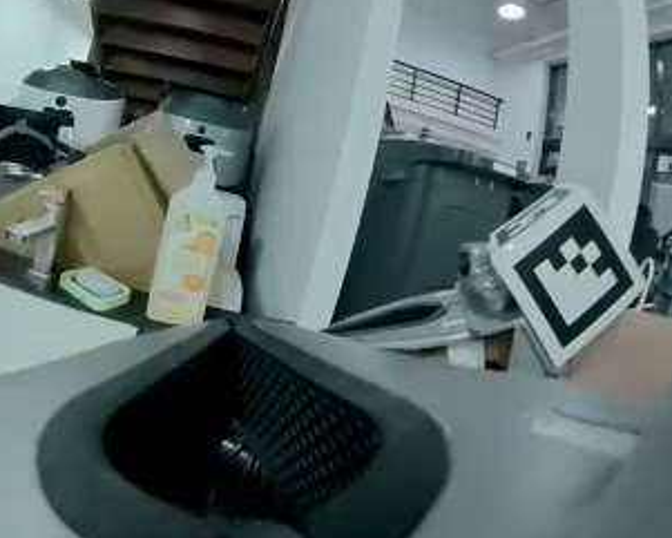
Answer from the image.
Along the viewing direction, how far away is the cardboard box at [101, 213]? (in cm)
about 52.0 cm

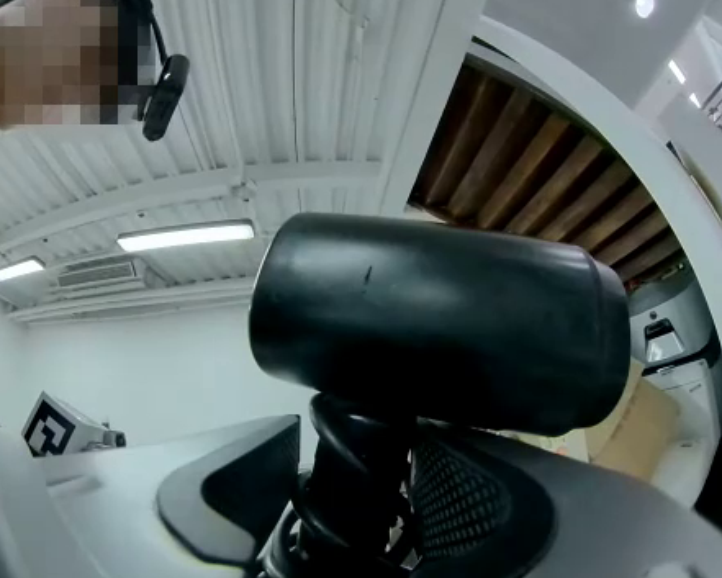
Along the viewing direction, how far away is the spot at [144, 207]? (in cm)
about 157.7 cm

